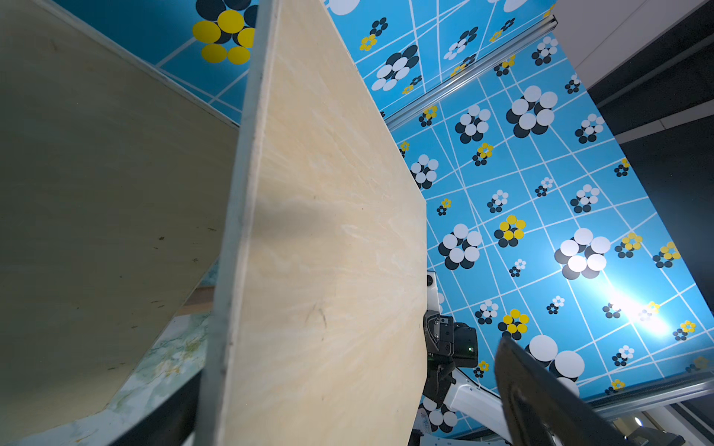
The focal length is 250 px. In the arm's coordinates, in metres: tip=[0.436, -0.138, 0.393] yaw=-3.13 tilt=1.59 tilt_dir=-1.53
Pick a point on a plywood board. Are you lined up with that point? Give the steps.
Plywood board: pixel (316, 370)
Where the gripper would land if lowered vertically: (319, 373)
Error right in the image ≈ -0.002 m
Error up in the image ≈ 0.000 m
Image right, in the arm's axes = (cos(yaw), sin(yaw)) = (cos(-3.13), sin(-3.13)) = (-1.000, -0.012)
Image up, in the arm's axes = (-sin(yaw), cos(yaw)) = (0.012, -1.000)
Move = error right × image right + error up × image up = -0.002 × (-1.000, -0.012) + 0.000 × (0.012, -1.000) = (0.002, 0.000) m
New position = tip + move = (0.436, -0.138) + (0.002, 0.000) = (0.438, -0.138) m
Length of the move = √(0.002² + 0.000²) = 0.002 m
Lined up (within 0.02 m)? 0.002 < 0.02, so yes
